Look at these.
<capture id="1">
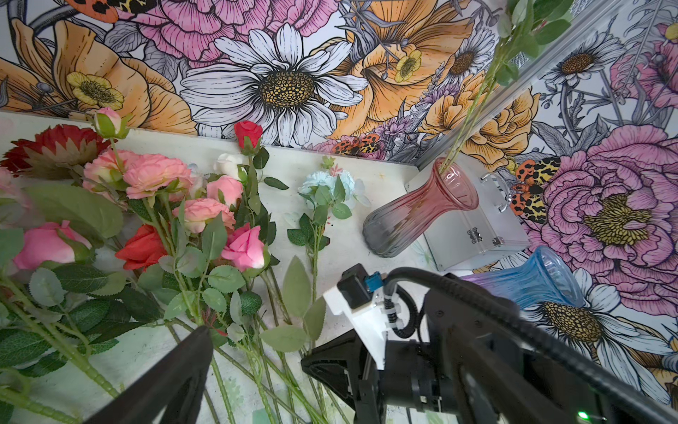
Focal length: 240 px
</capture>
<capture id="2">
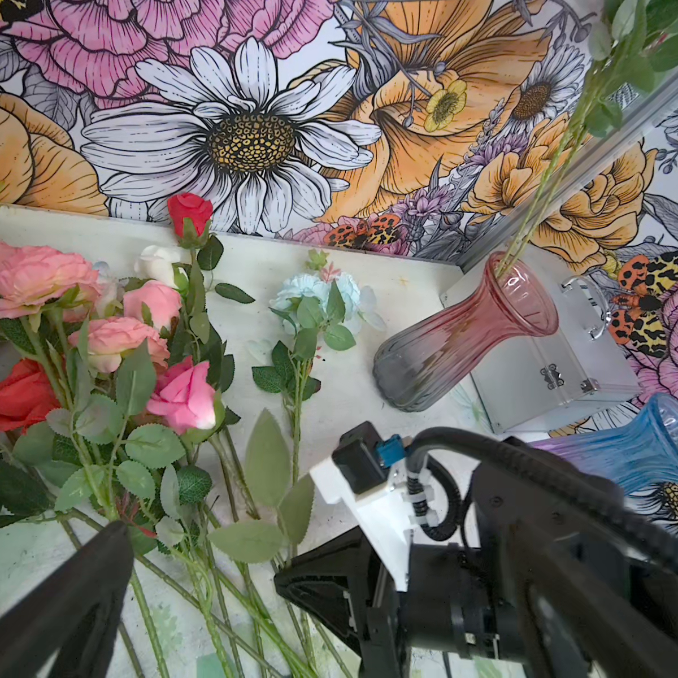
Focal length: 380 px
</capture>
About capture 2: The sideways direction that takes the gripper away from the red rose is right.
